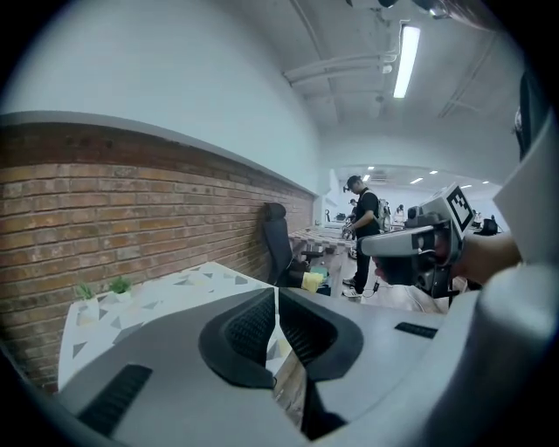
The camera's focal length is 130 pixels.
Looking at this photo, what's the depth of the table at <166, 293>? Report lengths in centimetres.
About 40.4 cm

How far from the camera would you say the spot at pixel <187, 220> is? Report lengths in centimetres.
About 62.9 cm

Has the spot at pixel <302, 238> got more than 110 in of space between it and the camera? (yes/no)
No

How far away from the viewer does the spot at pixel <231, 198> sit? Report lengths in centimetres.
About 89.4 cm

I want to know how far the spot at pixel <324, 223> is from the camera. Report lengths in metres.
About 2.903 m

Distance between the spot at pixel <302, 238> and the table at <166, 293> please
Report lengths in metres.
About 1.394 m

